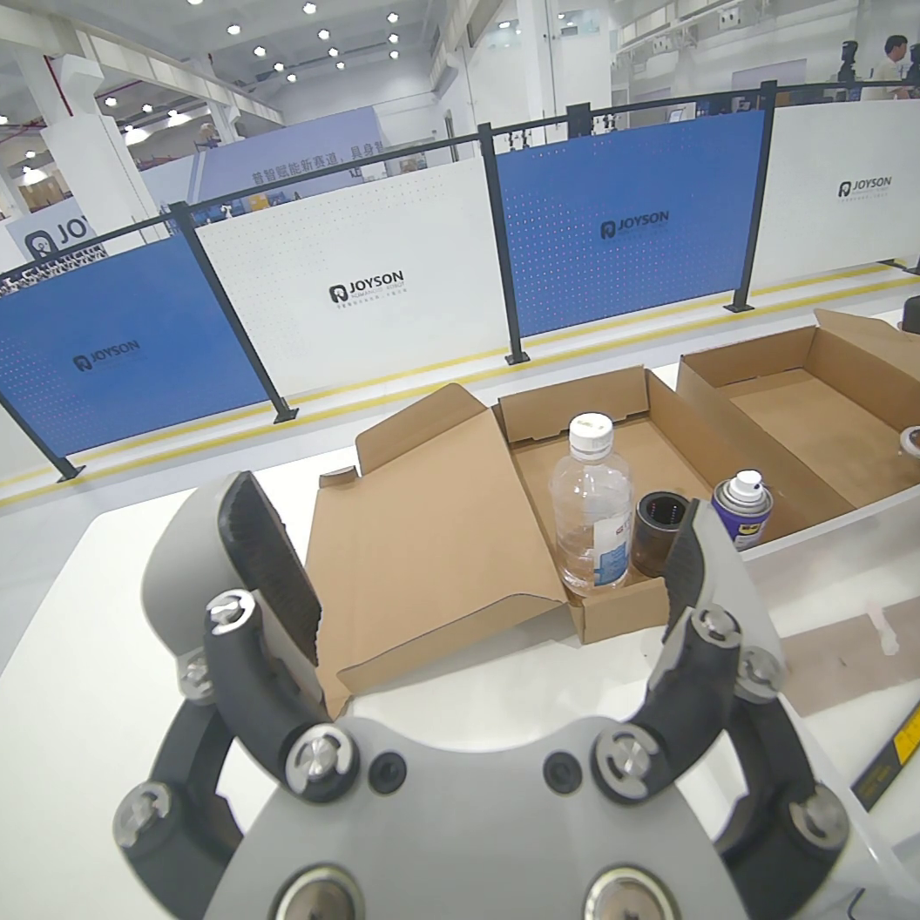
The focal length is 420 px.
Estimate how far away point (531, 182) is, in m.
2.029
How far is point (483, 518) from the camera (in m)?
0.419
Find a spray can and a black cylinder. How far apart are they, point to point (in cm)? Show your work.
Spray can: pixel (745, 503), depth ≈ 32.3 cm
Black cylinder: pixel (659, 509), depth ≈ 38.2 cm
Gap in the image plane ≈ 4.3 cm
Depth gap = 38.2 - 32.3 = 5.9 cm
Distance = √(gap in the image plane² + depth gap²) = √(4.3² + 5.9²) = 7.3 cm
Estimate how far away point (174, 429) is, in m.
2.607
